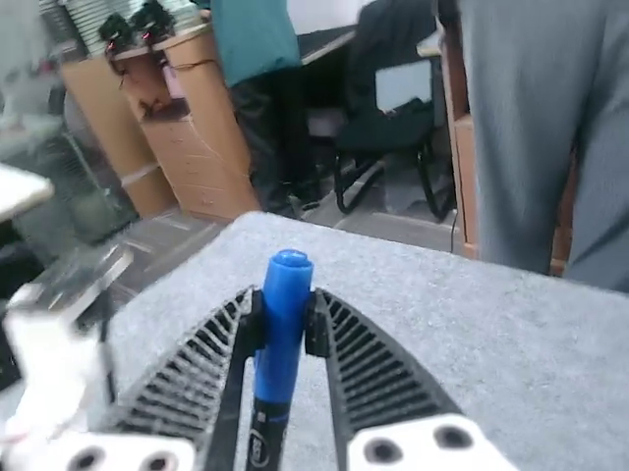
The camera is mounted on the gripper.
the point at [142, 96] distance from viewpoint (meters):
2.02
the blue pen at [279, 344] or the point at [56, 156] in front:
blue pen at [279, 344]
the point at [397, 29] range from camera (meters):
1.47
the point at [437, 407]/the point at [34, 118] farther from lens:
point at [34, 118]
the point at [348, 258]-the point at [190, 205] closer to camera:
point at [348, 258]
Distance (the blue pen at [279, 344], the point at [348, 258]) (meters):
0.43
